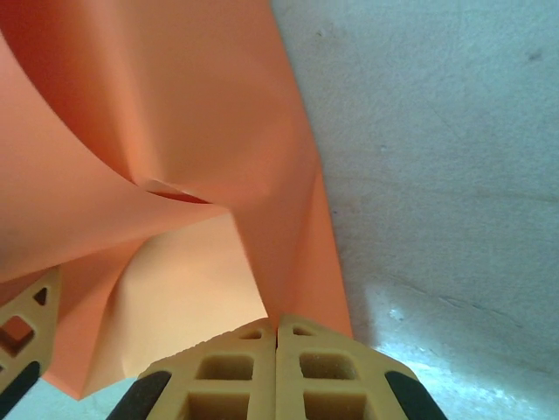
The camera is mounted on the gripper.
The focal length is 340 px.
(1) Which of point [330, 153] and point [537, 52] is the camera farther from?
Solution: Point [330, 153].
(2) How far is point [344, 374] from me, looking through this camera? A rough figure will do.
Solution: 0.07 m.
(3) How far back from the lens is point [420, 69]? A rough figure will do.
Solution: 0.10 m.
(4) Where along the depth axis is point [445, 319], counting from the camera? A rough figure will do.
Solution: 0.10 m.
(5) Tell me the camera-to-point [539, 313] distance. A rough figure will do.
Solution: 0.09 m.
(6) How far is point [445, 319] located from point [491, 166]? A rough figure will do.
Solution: 0.05 m.
